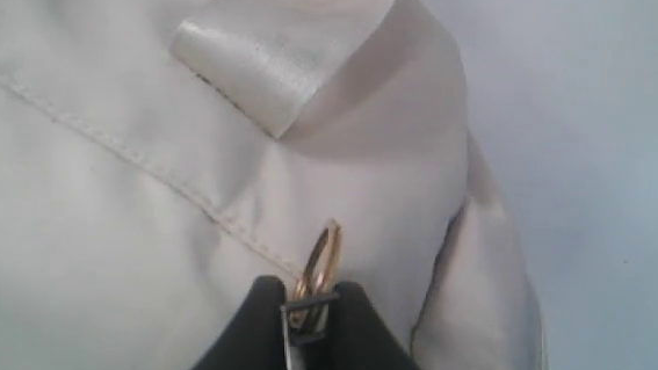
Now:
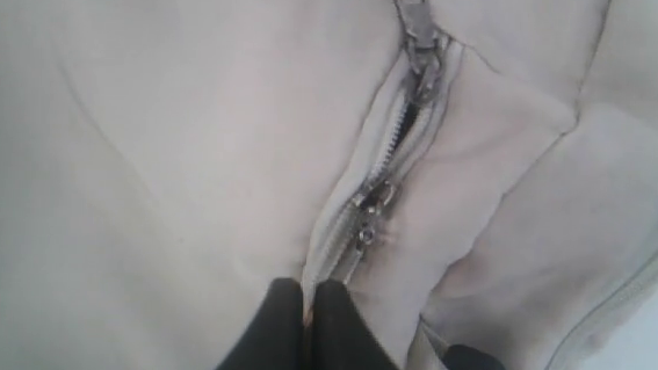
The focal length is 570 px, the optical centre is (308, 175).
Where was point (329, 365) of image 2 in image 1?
on the gripper
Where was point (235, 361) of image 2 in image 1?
on the gripper
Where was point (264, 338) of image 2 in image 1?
on the gripper
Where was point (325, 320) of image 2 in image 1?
on the gripper
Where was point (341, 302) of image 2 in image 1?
on the gripper
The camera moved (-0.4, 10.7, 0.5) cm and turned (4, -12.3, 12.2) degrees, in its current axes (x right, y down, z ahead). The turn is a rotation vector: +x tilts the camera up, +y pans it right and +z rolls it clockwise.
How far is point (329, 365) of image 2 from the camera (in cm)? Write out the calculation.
Match in image 1: it moves with the camera, so can't triangulate
Estimated depth ≈ 8.5 cm
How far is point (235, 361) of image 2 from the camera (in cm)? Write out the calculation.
Match in image 1: it moves with the camera, so can't triangulate
Estimated depth ≈ 8.4 cm
